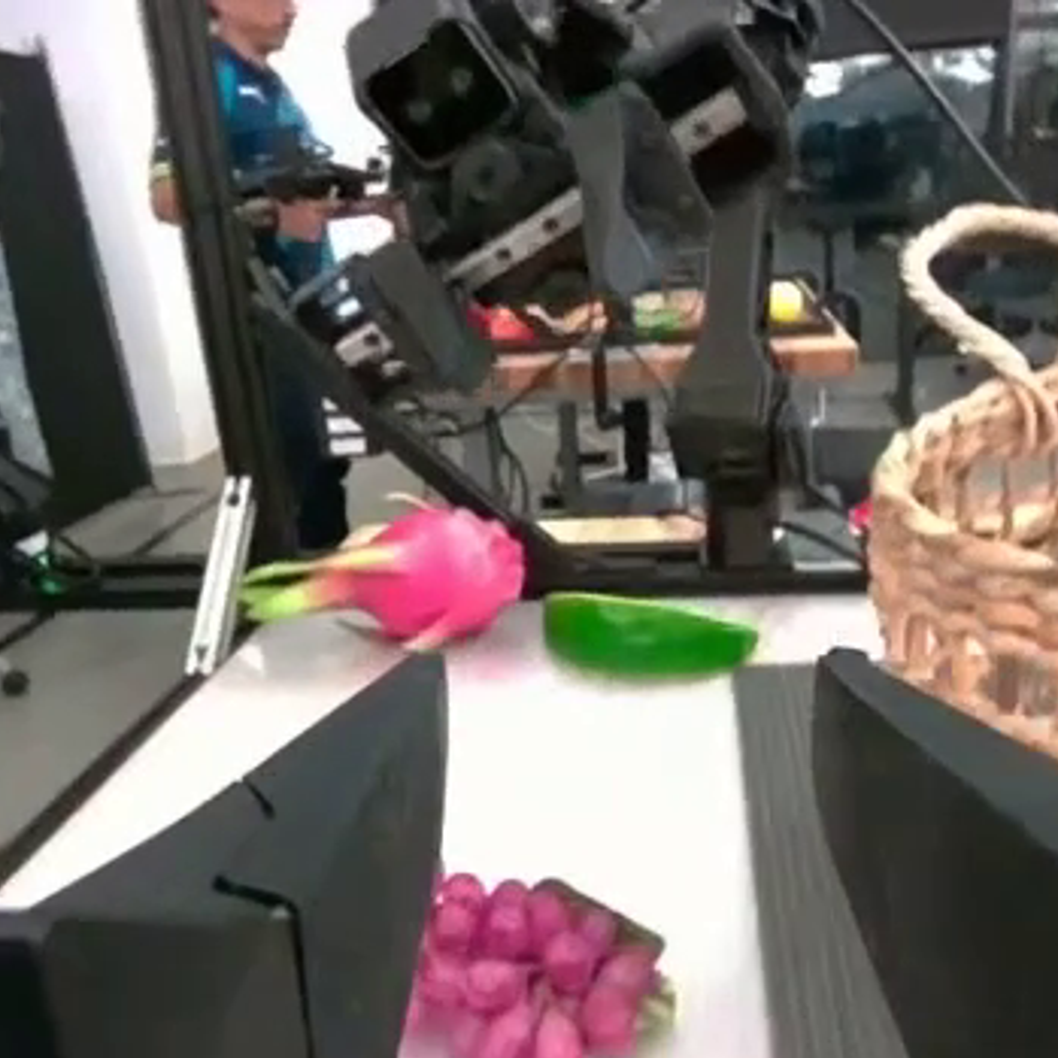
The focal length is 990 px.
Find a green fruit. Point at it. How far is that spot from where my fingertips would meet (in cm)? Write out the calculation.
Where the fingertips would meet: pixel (655, 709), depth ≈ 10.9 cm
Green fruit: pixel (635, 638), depth ≈ 61.7 cm
Ahead = object depth − fingertip depth = 61.7 − 10.9 = 50.8 cm
Right of the fingertips ≈ 3.6 cm
Down from the fingertips ≈ 4.2 cm
Distance = √(ahead² + right² + down²) = √(50.8² + 3.6² + 4.2²) = 51.1 cm
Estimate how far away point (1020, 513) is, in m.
0.405
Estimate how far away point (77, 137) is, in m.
3.482
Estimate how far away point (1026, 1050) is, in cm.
6.7
